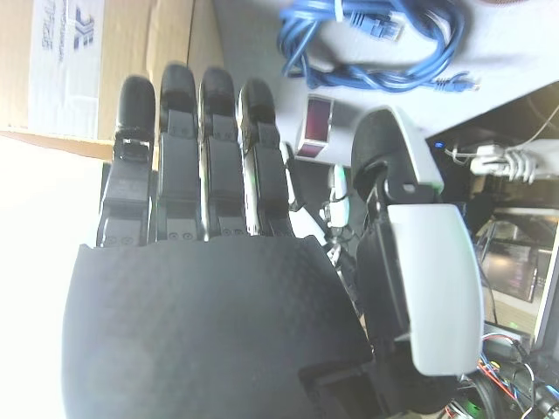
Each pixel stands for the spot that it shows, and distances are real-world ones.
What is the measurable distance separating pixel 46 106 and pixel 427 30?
0.253 metres

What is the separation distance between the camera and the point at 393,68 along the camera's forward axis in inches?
10.44

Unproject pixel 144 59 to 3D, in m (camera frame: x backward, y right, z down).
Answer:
(-0.174, -0.087, -0.107)

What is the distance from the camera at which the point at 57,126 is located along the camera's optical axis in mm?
171

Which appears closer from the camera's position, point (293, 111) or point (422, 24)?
point (422, 24)

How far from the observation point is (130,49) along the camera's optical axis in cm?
17.1

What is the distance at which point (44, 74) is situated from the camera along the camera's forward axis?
165 mm

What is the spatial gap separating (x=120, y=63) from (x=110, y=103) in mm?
26

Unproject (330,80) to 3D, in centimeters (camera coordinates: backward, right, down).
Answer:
(-27.2, 4.9, -14.3)

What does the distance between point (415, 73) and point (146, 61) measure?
0.223 meters

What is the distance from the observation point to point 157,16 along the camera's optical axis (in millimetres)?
170

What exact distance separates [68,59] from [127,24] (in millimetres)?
43

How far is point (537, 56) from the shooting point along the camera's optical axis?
8.39 inches

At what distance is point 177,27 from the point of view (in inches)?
6.83

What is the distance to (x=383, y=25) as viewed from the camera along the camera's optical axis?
0.171 metres

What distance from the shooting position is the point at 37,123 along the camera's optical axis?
0.169 m

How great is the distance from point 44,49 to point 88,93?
3.6cm

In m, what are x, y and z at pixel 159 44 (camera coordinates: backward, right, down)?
(-0.173, -0.078, -0.116)

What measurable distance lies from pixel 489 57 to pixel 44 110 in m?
0.340
